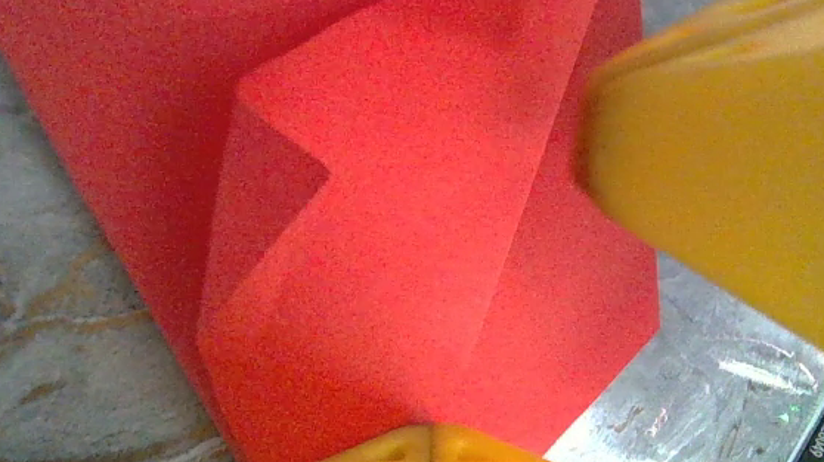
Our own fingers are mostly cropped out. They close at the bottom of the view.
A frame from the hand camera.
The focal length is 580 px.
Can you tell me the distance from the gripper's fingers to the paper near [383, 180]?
about 4.6 centimeters

